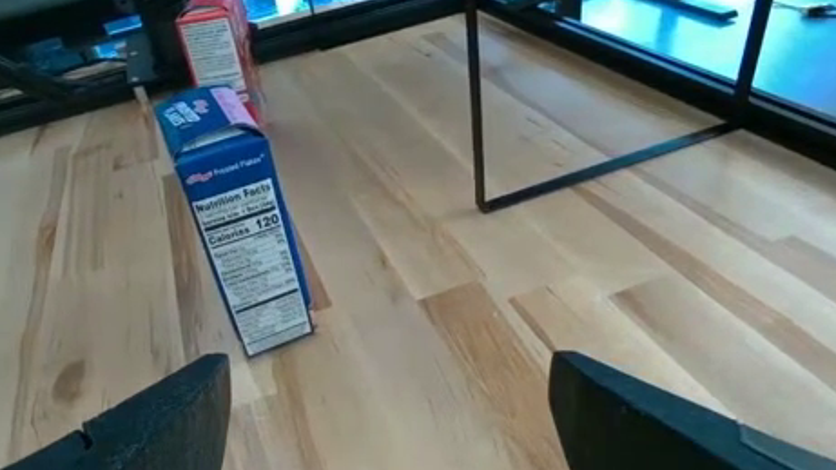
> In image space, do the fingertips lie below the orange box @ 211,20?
yes
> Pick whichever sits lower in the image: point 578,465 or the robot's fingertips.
point 578,465
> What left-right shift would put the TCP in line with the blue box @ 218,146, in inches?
2.5 in to the left
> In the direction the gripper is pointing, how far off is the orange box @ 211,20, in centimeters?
37.6 cm
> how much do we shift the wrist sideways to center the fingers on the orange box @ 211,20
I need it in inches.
4.3 in to the left
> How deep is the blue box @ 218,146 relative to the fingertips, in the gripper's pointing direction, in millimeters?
155 mm
